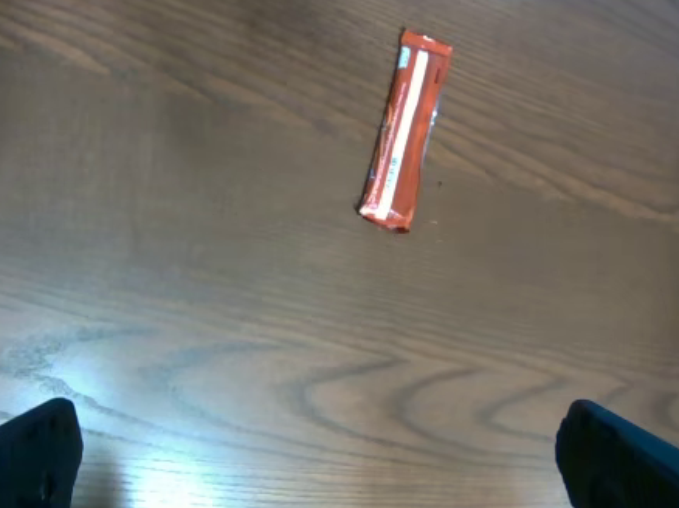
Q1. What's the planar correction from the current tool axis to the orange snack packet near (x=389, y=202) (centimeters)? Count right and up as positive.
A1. (6.5, -8.4)

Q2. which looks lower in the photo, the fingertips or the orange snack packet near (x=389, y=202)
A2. the fingertips

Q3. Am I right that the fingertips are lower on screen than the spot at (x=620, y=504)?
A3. no

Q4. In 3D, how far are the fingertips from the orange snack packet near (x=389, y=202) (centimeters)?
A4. 36.1

